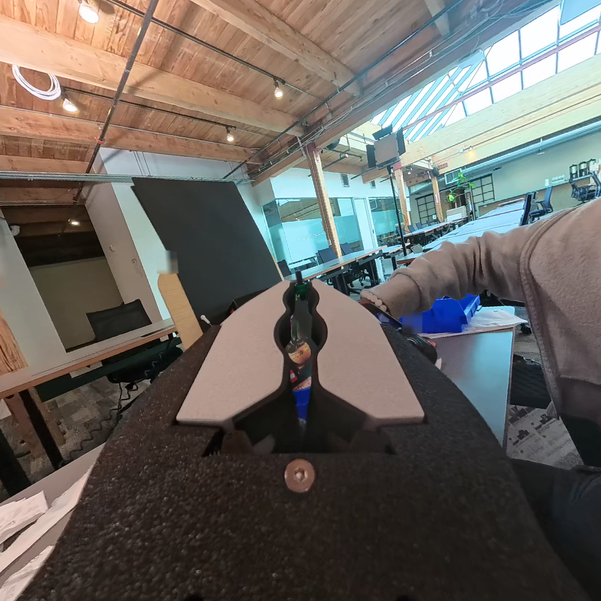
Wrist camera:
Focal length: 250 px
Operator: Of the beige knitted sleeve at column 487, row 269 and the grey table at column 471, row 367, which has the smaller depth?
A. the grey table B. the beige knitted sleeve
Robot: B
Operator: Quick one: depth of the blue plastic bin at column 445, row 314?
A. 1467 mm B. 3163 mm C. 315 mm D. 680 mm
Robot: D
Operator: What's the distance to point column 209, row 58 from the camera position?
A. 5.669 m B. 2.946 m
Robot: B
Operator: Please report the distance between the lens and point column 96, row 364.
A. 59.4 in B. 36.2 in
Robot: A
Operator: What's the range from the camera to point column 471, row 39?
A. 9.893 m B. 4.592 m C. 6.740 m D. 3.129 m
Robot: D
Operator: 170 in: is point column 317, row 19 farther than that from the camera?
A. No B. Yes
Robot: A
